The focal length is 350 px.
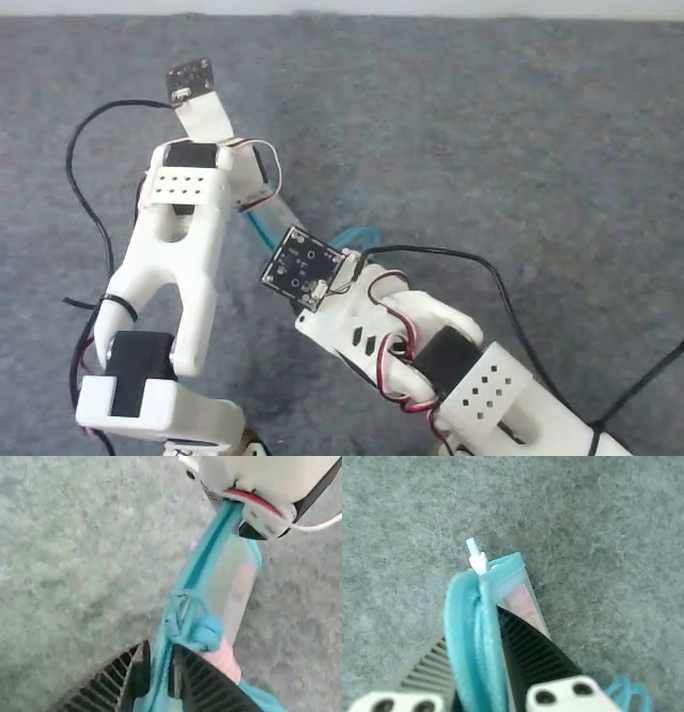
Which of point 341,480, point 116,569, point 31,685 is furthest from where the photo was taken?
point 341,480

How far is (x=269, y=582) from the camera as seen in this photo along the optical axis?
0.955 ft

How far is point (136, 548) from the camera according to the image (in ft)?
0.905

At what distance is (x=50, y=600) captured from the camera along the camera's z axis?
0.240 m

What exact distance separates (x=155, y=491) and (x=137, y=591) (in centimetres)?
10.0

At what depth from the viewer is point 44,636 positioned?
0.749ft

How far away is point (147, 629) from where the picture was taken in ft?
0.807

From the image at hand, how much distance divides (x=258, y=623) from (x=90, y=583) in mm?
132

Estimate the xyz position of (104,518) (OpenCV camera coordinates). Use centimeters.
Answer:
(-5.3, -5.2, 28.1)

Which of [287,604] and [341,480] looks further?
[341,480]

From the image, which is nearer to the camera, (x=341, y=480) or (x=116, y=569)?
(x=116, y=569)

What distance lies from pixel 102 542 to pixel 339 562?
219mm

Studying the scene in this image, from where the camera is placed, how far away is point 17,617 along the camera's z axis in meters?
0.230

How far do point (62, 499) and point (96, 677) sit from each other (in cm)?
20.5

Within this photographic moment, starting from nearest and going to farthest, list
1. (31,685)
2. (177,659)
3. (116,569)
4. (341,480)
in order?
(177,659), (31,685), (116,569), (341,480)

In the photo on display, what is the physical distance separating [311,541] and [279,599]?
79mm

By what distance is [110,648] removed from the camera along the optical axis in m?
0.234

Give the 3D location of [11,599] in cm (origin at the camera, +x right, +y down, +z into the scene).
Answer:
(-10.6, 1.0, 23.5)

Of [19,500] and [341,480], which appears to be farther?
[341,480]

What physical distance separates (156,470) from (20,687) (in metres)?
0.212

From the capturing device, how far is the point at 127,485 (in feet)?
0.994

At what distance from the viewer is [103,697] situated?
0.101 meters

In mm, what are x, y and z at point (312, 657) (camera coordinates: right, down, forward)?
(111, 58, 267)
